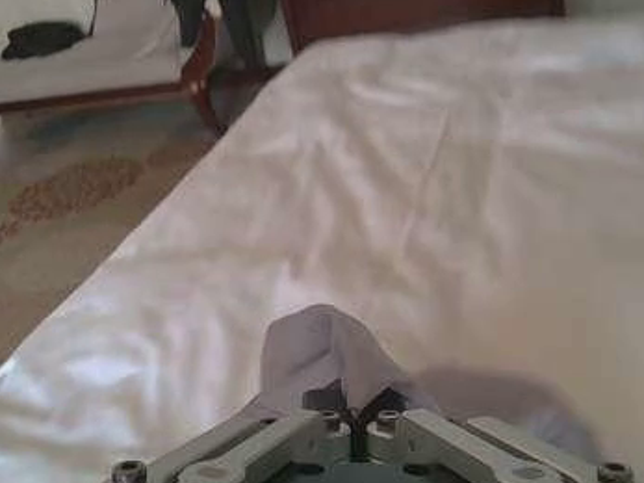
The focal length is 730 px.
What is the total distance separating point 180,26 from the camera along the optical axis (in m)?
3.06

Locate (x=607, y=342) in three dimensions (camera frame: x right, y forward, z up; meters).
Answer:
(0.246, 0.630, -0.087)

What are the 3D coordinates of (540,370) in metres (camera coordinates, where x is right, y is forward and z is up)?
(0.187, 0.625, -0.110)

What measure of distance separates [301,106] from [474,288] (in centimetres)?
70.7

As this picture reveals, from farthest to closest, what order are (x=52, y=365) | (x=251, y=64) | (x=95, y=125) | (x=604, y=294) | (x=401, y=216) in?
(x=95, y=125) > (x=251, y=64) > (x=401, y=216) > (x=52, y=365) > (x=604, y=294)

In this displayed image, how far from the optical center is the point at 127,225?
2.60 meters

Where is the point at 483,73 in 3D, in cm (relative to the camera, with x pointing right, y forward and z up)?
(29.4, 132.9, 30.7)

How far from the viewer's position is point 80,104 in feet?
11.24

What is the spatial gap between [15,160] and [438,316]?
3.33 meters

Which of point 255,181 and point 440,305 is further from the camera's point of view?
point 255,181

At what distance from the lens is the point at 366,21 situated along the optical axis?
121.89 inches

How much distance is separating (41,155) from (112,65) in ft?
2.14

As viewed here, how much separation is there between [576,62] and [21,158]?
3009 millimetres

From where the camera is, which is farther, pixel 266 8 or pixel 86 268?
pixel 266 8

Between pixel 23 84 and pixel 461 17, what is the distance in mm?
2078

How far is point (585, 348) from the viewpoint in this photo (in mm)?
633

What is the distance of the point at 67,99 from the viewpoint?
3411mm

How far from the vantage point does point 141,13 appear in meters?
3.77

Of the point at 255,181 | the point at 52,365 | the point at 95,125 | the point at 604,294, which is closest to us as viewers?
the point at 604,294

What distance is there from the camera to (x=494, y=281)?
0.74 metres

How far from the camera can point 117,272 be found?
0.91 meters

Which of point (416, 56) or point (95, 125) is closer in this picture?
point (416, 56)

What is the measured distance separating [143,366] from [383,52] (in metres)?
1.03
